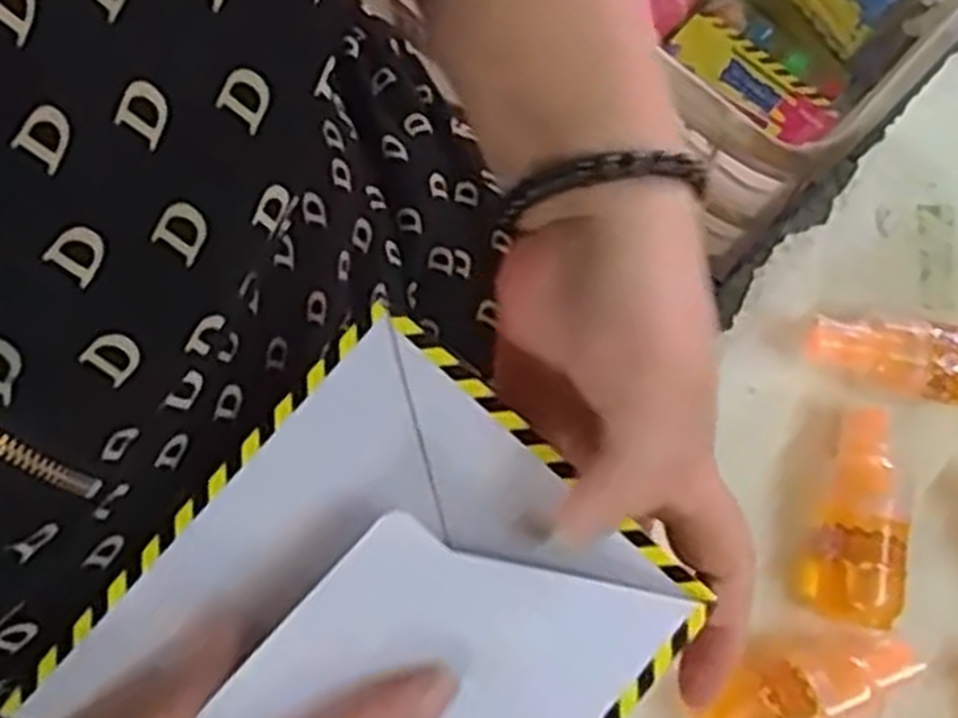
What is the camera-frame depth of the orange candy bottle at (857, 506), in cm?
38.4
